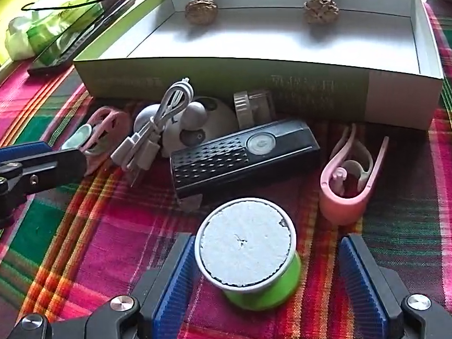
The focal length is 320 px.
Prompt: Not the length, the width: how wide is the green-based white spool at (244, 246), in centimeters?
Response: My estimate is 3.2 centimeters.

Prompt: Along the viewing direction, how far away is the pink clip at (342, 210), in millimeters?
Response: Its depth is about 124 millimeters.

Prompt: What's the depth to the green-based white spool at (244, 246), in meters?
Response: Depth: 0.100 meters.

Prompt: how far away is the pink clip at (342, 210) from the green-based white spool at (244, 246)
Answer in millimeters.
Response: About 45 millimeters, straight-line.

